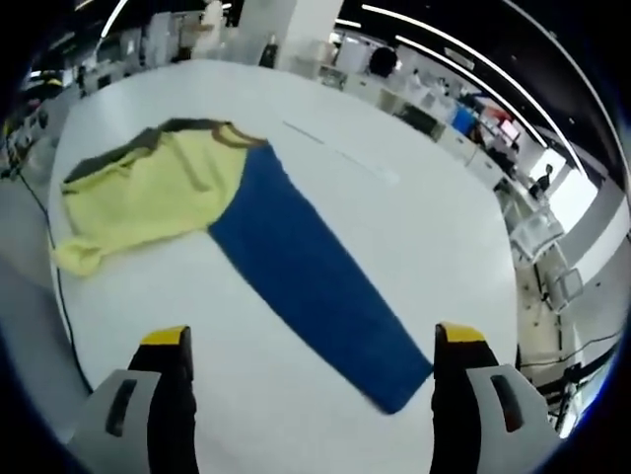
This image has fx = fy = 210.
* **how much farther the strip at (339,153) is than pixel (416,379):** 25cm
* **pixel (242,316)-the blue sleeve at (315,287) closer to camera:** pixel (242,316)
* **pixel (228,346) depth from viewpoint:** 17cm
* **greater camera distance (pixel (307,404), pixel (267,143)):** pixel (267,143)
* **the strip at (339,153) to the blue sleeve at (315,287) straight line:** 31cm
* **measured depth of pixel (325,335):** 20cm
